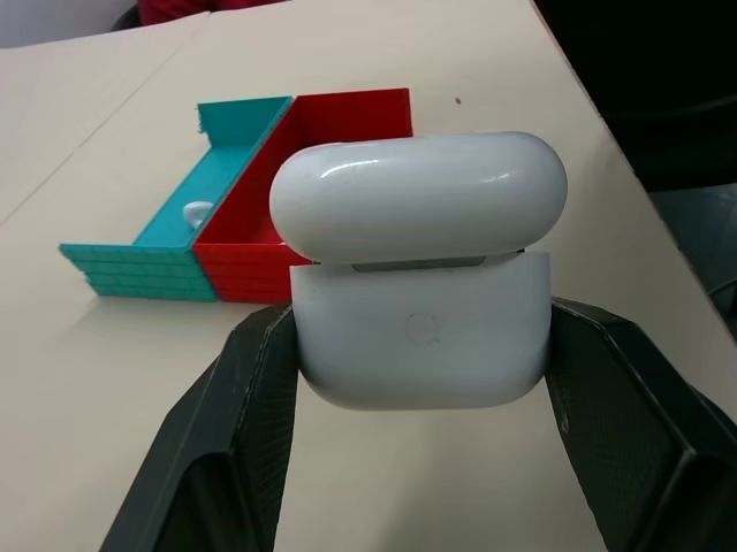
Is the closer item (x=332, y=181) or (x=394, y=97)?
(x=332, y=181)

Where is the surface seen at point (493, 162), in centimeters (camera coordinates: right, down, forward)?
(2.1, -1.9, 7.5)

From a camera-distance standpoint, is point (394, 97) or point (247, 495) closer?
point (247, 495)

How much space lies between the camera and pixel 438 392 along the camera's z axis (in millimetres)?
83

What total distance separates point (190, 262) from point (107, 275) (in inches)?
2.38

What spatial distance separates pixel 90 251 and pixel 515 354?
215 mm

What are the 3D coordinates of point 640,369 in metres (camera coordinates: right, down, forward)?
(0.040, 0.013, 0.065)

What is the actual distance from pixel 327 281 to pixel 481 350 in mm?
31

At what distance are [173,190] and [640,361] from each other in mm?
313

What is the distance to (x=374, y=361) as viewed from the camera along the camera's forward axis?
83 millimetres

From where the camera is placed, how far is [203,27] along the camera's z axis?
2.059 feet

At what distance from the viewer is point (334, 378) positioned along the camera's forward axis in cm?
8.5

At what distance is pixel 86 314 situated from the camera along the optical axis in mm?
250

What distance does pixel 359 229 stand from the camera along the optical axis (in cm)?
7.6

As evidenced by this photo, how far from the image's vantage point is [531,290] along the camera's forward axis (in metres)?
0.08

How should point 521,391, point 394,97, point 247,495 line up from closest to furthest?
point 247,495, point 521,391, point 394,97

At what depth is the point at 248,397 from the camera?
6.3cm
